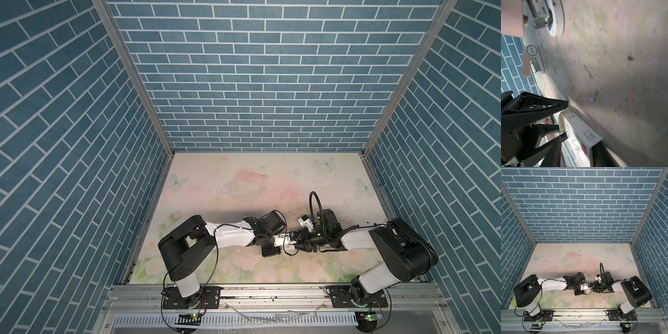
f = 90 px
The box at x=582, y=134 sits 14 mm from the gripper's fingertips.
